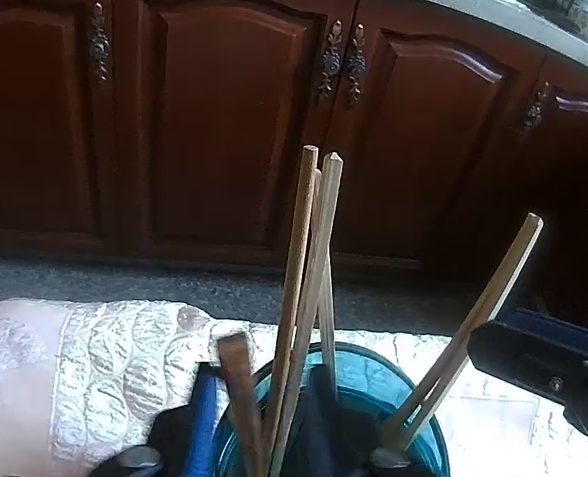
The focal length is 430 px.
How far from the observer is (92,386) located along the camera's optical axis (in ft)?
0.846

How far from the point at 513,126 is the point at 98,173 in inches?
34.54

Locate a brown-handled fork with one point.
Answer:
(241,399)

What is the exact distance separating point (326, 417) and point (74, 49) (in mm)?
771

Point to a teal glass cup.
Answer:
(412, 434)

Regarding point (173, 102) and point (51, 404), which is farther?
point (173, 102)

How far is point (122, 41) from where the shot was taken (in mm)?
646

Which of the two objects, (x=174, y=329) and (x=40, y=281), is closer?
(x=174, y=329)

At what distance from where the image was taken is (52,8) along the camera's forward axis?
0.576 metres

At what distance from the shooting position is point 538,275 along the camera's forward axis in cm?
116.2

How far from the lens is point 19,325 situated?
267mm

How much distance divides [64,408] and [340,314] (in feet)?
2.925

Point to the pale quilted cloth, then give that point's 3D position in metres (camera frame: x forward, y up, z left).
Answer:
[56, 378], at (0.252, -0.094, 0.162)

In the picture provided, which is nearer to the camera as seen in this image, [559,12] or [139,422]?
[139,422]

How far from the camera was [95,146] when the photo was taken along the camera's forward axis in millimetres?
782

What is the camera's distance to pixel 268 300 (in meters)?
1.086

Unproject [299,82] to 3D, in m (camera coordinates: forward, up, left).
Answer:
(0.740, 0.281, -0.013)

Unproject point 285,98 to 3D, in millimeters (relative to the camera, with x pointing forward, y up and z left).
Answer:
(758, 256, 12)

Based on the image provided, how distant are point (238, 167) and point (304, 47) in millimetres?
280

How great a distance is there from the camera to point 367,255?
1.060 meters
